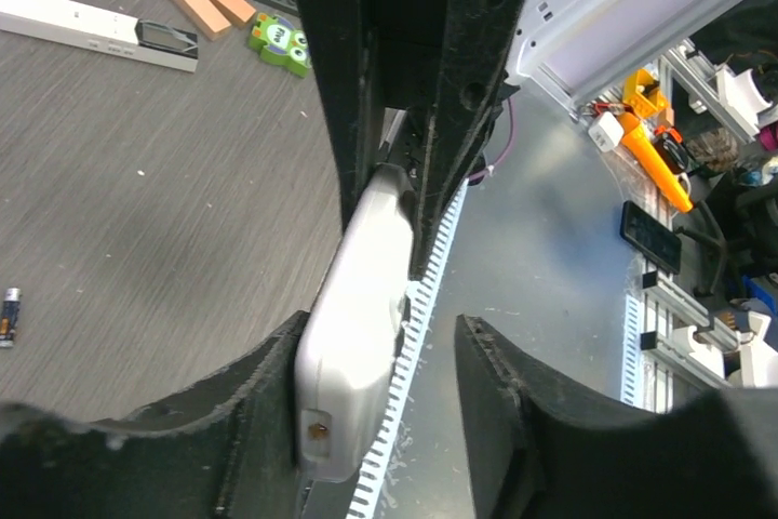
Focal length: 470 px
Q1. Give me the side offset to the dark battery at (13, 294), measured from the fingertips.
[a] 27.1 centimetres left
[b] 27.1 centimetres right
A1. a

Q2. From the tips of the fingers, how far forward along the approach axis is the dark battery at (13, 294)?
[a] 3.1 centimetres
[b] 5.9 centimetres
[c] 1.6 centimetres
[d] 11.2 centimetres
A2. d

